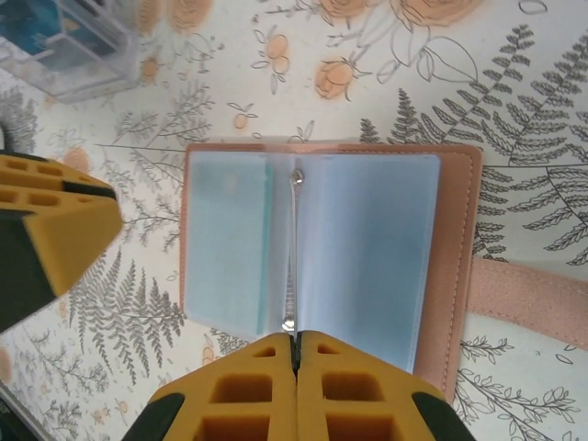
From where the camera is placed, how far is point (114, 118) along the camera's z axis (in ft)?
0.864

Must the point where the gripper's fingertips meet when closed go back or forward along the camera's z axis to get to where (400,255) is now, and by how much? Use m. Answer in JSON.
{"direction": "forward", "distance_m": 0.051}

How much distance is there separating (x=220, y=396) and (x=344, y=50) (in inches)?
5.90

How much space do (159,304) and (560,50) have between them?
247 mm

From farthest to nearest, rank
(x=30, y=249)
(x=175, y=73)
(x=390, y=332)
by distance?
(x=175, y=73) > (x=390, y=332) > (x=30, y=249)

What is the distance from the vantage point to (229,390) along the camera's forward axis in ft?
0.235

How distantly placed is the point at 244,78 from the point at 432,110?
0.102m

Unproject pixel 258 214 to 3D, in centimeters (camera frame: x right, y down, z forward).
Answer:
(-1.8, -0.3, 18.0)

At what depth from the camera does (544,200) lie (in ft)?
0.412

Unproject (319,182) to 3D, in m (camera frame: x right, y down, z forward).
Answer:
(0.012, -0.018, 0.172)

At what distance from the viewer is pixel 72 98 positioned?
29.3cm

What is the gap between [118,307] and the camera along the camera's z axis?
0.271m

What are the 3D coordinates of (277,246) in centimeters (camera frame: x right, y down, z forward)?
(-0.9, 1.3, 17.9)

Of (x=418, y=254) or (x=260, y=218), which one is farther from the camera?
(x=260, y=218)

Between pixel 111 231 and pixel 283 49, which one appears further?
pixel 283 49

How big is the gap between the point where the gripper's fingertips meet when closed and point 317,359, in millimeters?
19

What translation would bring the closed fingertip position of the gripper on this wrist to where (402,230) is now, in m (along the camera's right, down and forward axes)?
(0.042, -0.030, 0.051)

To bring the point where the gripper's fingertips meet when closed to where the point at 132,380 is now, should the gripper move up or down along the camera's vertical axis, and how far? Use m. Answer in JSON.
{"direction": "down", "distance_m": 0.085}

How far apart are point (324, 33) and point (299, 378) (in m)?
0.154

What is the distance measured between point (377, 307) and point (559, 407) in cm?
7.0

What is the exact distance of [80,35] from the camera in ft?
0.755

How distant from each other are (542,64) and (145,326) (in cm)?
26.5

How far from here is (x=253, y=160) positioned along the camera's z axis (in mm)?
180

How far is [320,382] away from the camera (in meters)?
0.067

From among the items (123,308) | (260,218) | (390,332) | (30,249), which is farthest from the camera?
(123,308)

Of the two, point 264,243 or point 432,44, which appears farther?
point 264,243

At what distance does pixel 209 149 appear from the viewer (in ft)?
0.691
